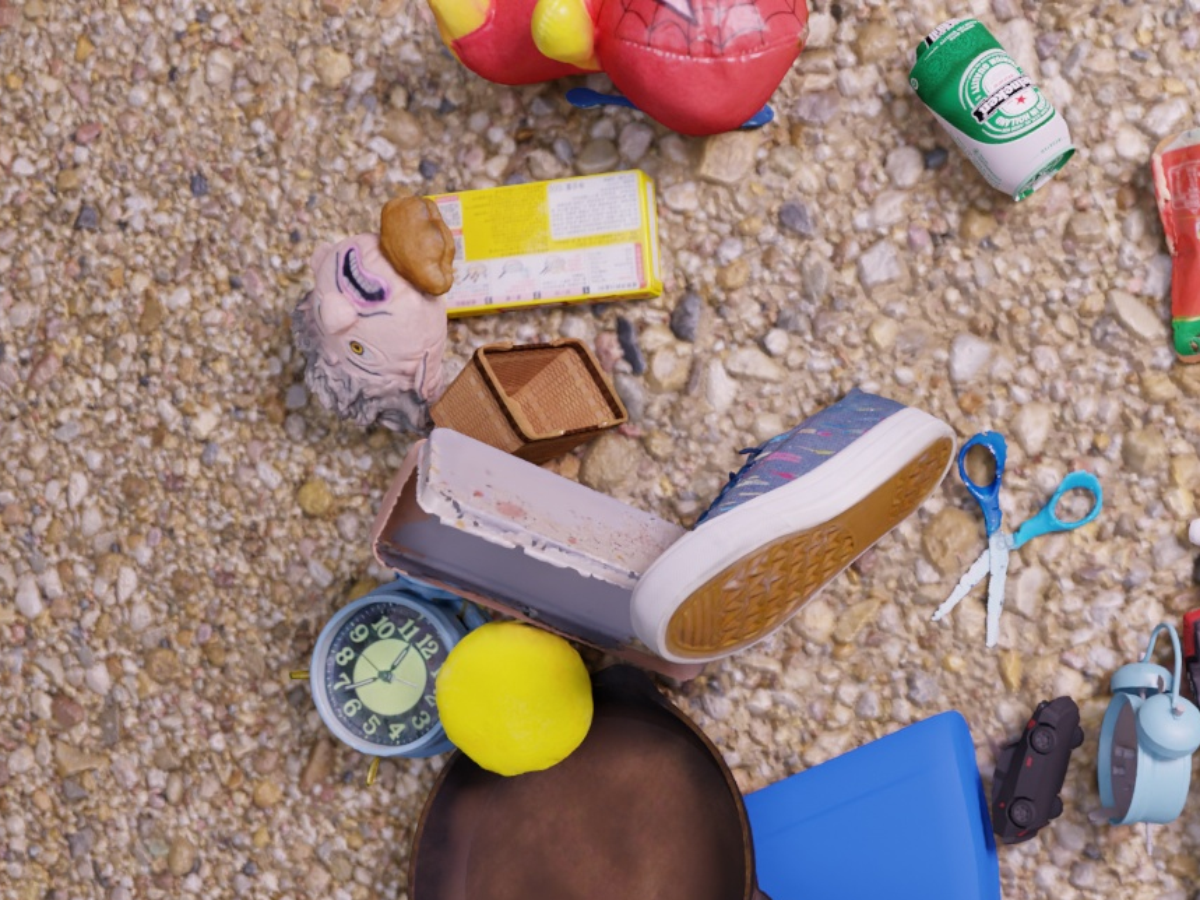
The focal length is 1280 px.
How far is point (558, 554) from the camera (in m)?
0.682
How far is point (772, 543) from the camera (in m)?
0.665
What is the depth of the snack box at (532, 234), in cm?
80.3
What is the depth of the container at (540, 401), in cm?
77.1
